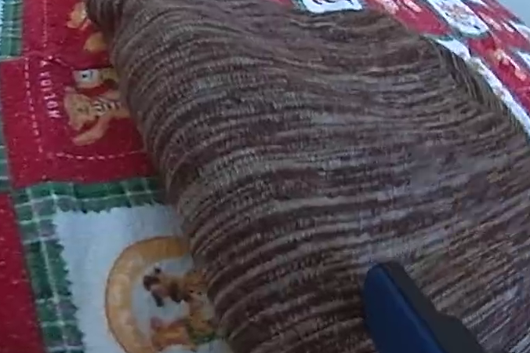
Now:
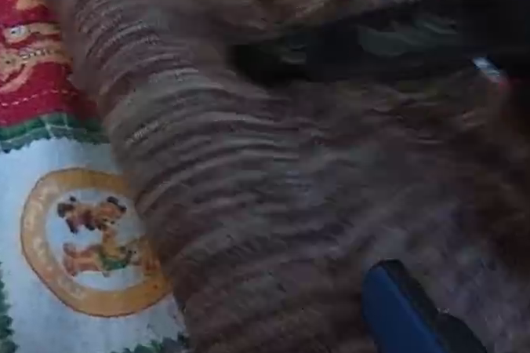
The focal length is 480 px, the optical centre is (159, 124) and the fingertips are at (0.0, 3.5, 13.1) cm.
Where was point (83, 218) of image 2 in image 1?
[169, 290]
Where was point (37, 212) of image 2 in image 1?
[123, 285]
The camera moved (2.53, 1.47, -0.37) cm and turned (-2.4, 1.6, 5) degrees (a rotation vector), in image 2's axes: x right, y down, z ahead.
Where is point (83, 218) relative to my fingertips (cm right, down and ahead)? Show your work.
In image 1: (169, 290)
Lens distortion: small
Without the rotation = (169, 290) rotated by (2.4, -1.6, -5) degrees = (169, 267)
Disparity in x = 169 − 83 = 86 px
Pixels from centre = 169 − 159 = 10 px
Depth = (focal length × move right − pixels from centre × move ahead) ÷ disparity = (480 × 2.53 − 10 × (-0.37)) ÷ 86 = (1214.4 − (-3.7)) ÷ 86 = 1218.1 ÷ 86 = 14.2 cm
Right of the camera = (x − centre x) × depth ÷ focal length = (83 − 159) × 14.2 ÷ 480 = -2.2 cm
Down from the camera = (y − centre y) × depth ÷ focal length = (218 − 124) × 14.2 ÷ 480 = 2.8 cm
Offset = (right, down, depth) − fingertips = (-2.2, 2.8, 14.2) − (0.0, 3.5, 13.1) = (-2.2, -0.7, 1.1) cm
Between the fingers? maybe
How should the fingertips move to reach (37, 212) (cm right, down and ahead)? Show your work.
In image 1: (123, 285)
Lens distortion: small
Without the rotation = (123, 285) rotated by (2.4, -1.6, -5) degrees = (123, 266)
Disparity in x = 123 − 37 = 86 px
Pixels from centre = 123 − 159 = -36 px
Depth = (focal length × move right − pixels from centre × move ahead) ÷ disparity = (480 × 2.53 − (-36) × (-0.37)) ÷ 86 = (1214.4 − 13.32) ÷ 86 = 1201.08 ÷ 86 = 14.0 cm
Right of the camera = (x − centre x) × depth ÷ focal length = (37 − 159) × 14.0 ÷ 480 = -3.6 cm
Down from the camera = (y − centre y) × depth ÷ focal length = (212 − 124) × 14.0 ÷ 480 = 2.6 cm
Offset = (right, down, depth) − fingertips = (-3.6, 2.6, 14.0) − (0.0, 3.5, 13.1) = (-3.6, -0.9, 0.9) cm
Between the fingers? maybe
